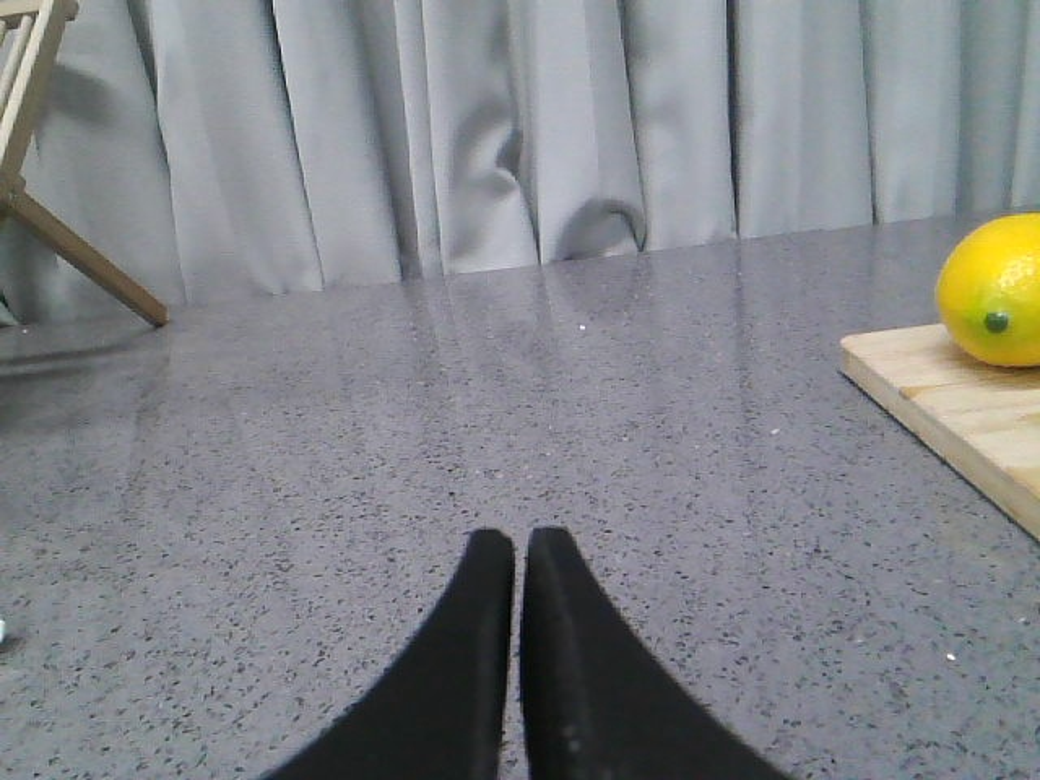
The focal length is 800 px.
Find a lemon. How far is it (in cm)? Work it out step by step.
Pixel: (995, 291)
Edge pixels: (987, 223), (987, 363)
Size in pixels = 363 - 223 = 140 px
Physical size ≈ 6.1 cm
Depth = focal length × physical size / size in pixels = 800 × 6.1 / 140 = 34.9 cm
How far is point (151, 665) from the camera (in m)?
0.260
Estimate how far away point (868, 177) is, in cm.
71.2
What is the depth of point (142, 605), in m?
0.293
